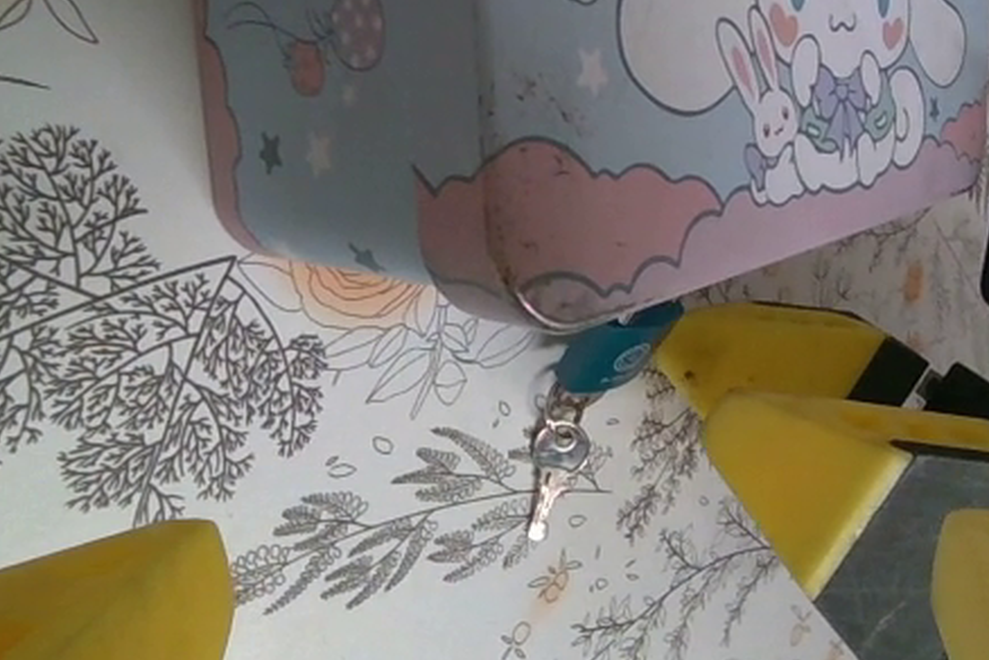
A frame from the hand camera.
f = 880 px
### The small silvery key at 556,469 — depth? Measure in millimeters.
223

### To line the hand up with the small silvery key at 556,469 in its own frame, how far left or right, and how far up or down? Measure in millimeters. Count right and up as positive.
(-6, -80)

